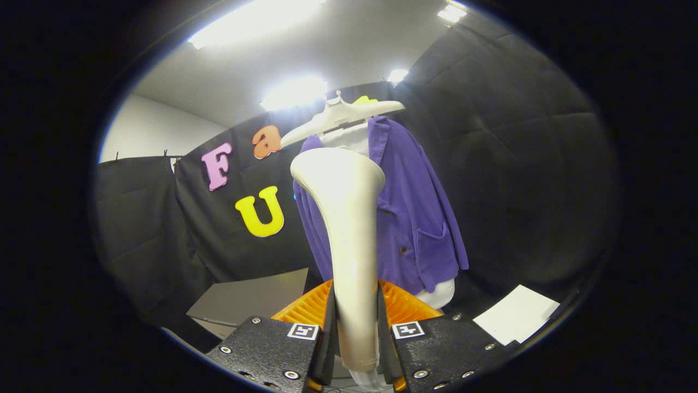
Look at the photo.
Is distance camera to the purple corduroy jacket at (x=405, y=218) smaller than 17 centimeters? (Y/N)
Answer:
N.
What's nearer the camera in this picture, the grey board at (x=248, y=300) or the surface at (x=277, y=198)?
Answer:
The grey board at (x=248, y=300).
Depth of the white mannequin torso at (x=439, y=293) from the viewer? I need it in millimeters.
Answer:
437 millimeters.
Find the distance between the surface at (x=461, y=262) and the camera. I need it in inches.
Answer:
17.4 inches.
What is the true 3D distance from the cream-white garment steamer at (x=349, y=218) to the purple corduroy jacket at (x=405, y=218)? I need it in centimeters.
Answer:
33.0 centimeters.
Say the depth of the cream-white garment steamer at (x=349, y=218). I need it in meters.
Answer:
0.125 meters.
